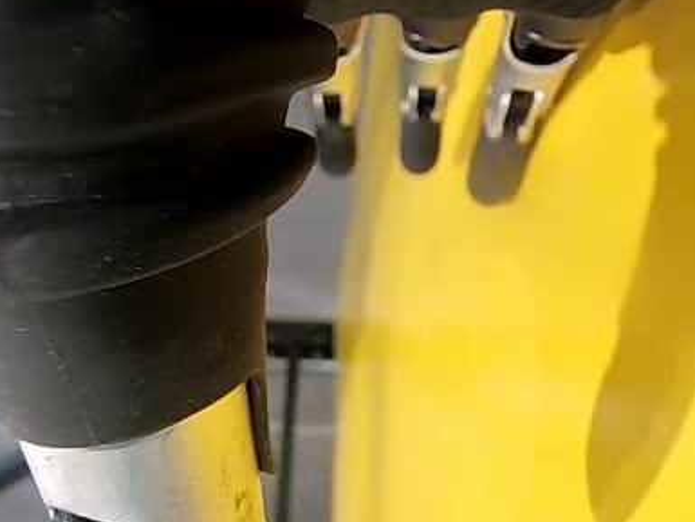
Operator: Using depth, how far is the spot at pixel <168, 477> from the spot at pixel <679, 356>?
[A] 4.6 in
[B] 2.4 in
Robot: A
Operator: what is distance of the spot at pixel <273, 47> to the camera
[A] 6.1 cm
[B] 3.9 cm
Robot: A
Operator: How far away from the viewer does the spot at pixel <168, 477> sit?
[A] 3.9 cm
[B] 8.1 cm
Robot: B
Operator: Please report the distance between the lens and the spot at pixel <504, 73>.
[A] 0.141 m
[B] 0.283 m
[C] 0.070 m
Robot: A
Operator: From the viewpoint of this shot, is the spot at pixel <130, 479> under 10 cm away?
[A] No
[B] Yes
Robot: B
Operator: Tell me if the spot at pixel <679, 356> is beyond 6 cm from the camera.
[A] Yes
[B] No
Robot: A
